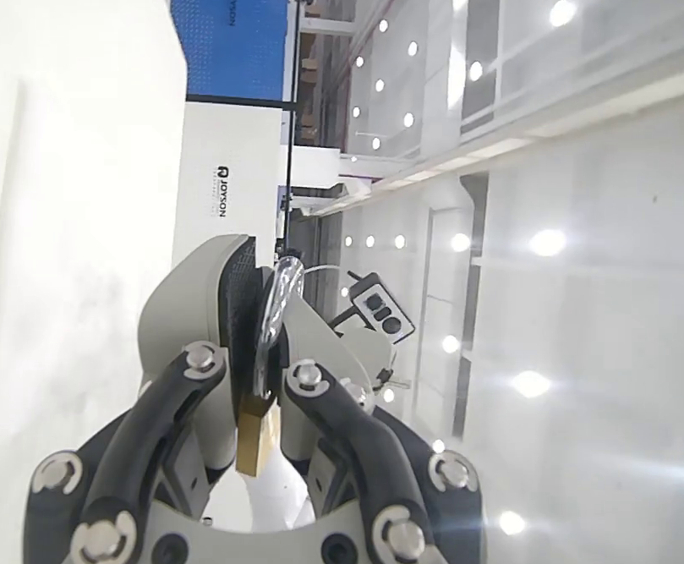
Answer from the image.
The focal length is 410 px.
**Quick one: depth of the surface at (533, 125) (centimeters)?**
about 646.4 cm

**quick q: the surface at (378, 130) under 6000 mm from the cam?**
no

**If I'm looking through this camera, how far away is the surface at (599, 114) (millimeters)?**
about 5786 mm

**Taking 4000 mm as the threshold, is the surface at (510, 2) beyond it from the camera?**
yes

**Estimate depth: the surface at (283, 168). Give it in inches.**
about 125.9 in

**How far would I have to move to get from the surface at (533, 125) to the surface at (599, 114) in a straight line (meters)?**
about 0.874 m

